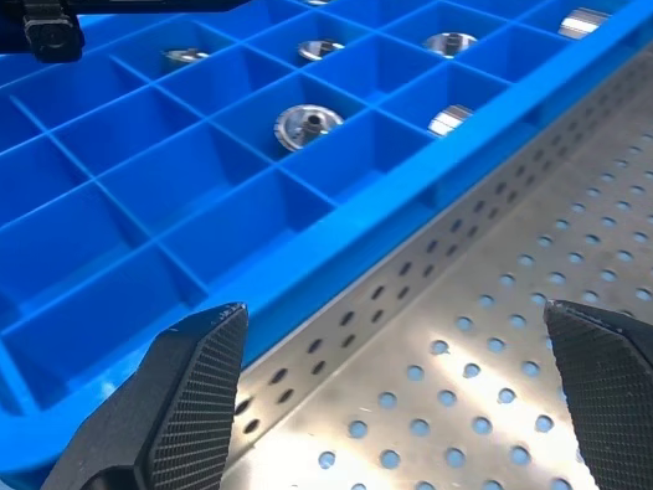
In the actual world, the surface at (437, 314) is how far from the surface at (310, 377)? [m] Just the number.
0.064
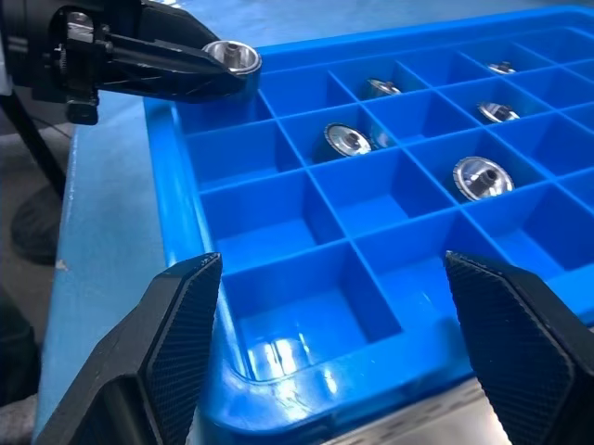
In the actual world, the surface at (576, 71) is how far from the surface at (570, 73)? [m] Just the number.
0.013
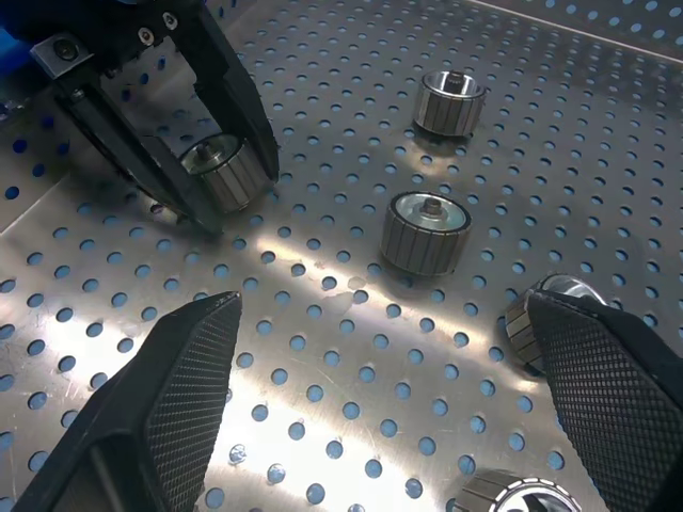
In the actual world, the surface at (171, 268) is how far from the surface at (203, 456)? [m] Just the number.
0.129
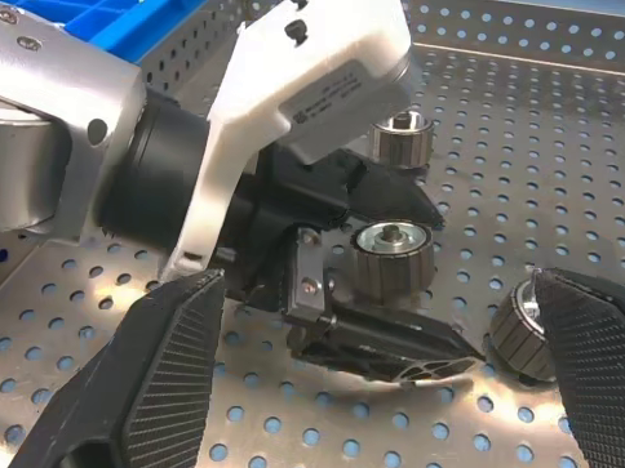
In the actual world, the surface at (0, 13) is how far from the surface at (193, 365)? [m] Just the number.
0.112
